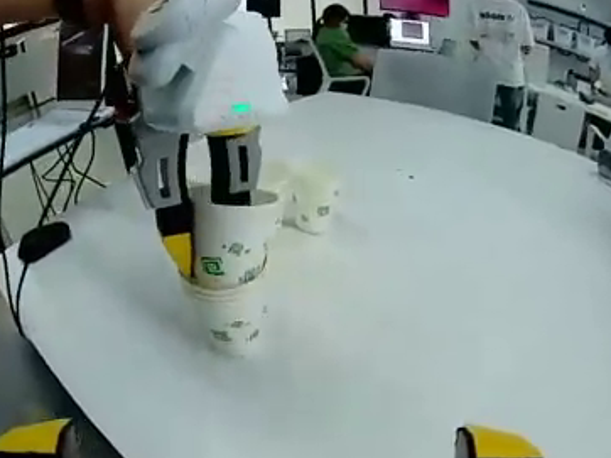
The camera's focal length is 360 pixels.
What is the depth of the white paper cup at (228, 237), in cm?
26.5
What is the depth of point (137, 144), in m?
0.220
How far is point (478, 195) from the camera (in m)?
0.538
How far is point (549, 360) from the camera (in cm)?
26.7
